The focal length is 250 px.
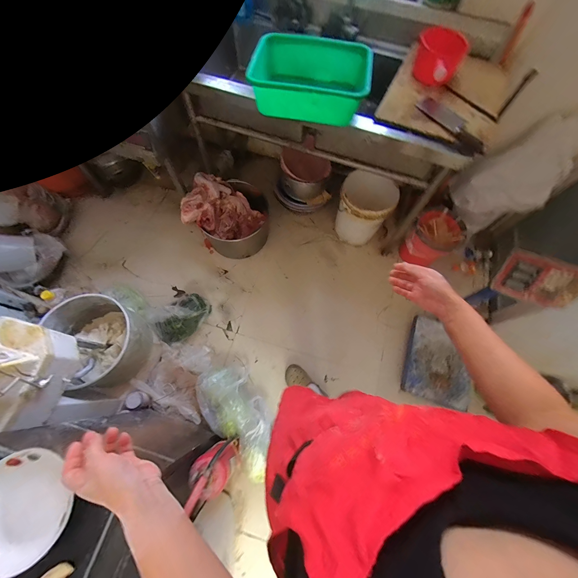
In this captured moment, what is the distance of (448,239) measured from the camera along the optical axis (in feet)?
4.47

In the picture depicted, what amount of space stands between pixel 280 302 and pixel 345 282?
0.40 meters

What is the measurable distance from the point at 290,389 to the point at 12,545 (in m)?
0.61

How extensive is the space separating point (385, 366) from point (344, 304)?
387mm

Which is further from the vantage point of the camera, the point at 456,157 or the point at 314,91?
the point at 456,157

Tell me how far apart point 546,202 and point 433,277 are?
48.42 inches

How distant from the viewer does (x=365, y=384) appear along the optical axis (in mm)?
1291

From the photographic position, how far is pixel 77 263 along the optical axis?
152.5 cm

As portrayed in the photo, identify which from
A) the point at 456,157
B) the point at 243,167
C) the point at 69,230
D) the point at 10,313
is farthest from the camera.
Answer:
the point at 243,167

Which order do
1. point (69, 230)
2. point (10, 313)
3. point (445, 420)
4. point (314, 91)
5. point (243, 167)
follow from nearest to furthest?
point (445, 420), point (314, 91), point (10, 313), point (69, 230), point (243, 167)

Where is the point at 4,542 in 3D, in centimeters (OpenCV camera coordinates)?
(-48.8, 43.5, 43.6)

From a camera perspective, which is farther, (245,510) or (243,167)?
(243,167)

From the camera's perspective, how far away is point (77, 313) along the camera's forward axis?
1.09m

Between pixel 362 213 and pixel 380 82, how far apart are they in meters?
0.54

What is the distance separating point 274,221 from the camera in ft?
5.48

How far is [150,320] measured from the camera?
4.293ft

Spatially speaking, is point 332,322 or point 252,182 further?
point 252,182

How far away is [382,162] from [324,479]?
3.569 feet

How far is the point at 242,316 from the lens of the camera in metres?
1.43

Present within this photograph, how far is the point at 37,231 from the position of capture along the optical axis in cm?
144.6

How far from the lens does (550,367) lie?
1.26 meters

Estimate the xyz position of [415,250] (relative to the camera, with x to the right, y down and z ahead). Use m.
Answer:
(0.678, -0.205, 1.358)

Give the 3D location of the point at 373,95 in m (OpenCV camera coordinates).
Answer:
(0.376, -0.866, 1.136)
